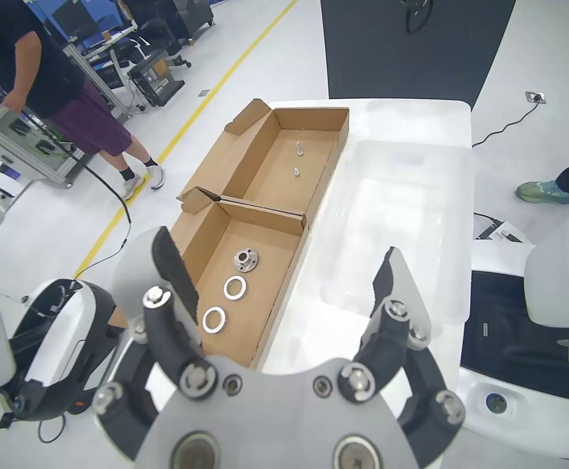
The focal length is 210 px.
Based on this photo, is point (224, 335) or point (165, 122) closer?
point (224, 335)

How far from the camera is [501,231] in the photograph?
888 mm

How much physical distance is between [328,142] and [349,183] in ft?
0.495

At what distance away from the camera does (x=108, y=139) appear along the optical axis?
4.415 feet

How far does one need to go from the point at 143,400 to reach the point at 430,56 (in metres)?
1.383

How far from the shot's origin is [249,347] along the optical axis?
1.265 ft

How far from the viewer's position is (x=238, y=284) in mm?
452

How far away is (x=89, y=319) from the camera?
107.6 centimetres

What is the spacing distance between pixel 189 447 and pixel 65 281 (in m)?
1.778

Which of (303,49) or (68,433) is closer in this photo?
(68,433)

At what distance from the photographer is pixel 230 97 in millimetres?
2224

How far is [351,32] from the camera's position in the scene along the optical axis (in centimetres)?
92.3

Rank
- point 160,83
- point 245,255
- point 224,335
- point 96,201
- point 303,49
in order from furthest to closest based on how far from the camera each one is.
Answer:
point 160,83 > point 303,49 > point 96,201 > point 245,255 > point 224,335

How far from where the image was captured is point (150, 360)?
7.9 centimetres

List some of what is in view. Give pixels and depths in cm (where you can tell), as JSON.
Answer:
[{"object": "hub", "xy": [245, 259], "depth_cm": 46.3}, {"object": "rings", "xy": [215, 319]}]

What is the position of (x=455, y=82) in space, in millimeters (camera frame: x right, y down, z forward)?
(835, -723, 914)

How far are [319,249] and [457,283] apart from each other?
23.9 centimetres

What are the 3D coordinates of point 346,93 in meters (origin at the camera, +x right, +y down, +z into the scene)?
(0.396, -0.827, 1.194)
